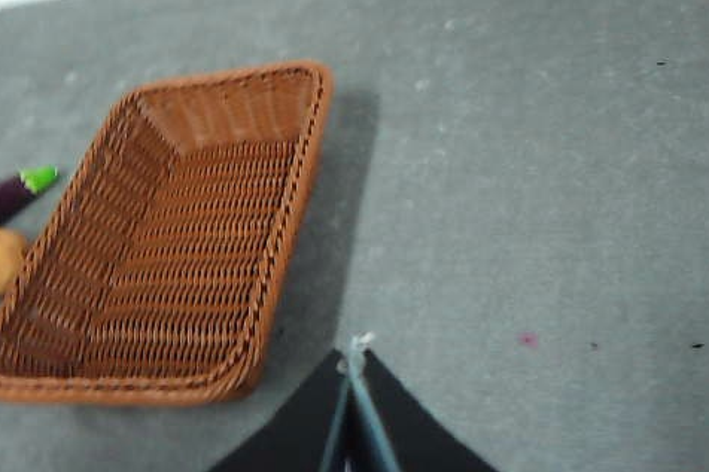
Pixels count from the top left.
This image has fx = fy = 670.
Which way to the brown wicker basket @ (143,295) from the tool tip, left or right?
left

Camera-to-brown wicker basket range in millimetres? Roughly is fine. Digits only.
487

